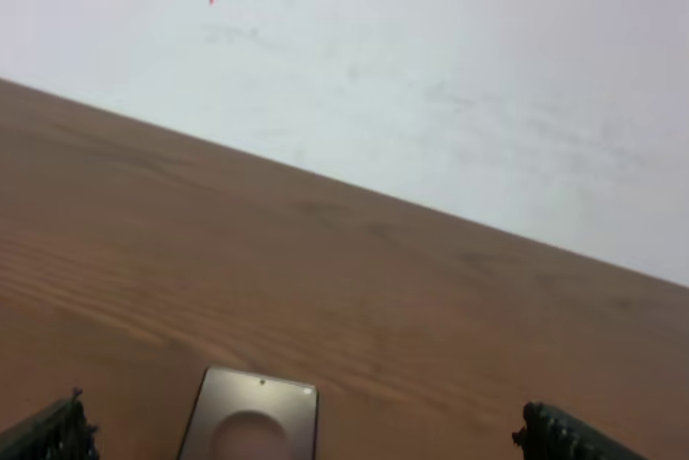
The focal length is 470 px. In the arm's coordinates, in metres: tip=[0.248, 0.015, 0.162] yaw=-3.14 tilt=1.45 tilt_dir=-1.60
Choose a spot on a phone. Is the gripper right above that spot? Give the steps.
Phone: at (250, 450)
Going straight down, the gripper lands: below the image
Error right in the image ≈ 0.005 m
Error up in the image ≈ 0.110 m
Image right, in the arm's axes = (cos(yaw), sin(yaw)) = (cos(-3.14), sin(-3.14)) = (-1.000, -0.002)
Image up, in the arm's axes = (-sin(yaw), cos(yaw)) = (0.002, -1.000)
Move = error right × image right + error up × image up = 0.005 × (-1.000, -0.002) + 0.110 × (0.002, -1.000) = (-0.005, -0.110) m
Target = tip + move = (0.248, 0.015) + (-0.005, -0.110) = (0.243, -0.095) m
Length of the move = √((-0.005)² + (-0.110)²) = 0.110 m
Lined up (within 0.02 m)? 0.110 ≥ 0.02, so no
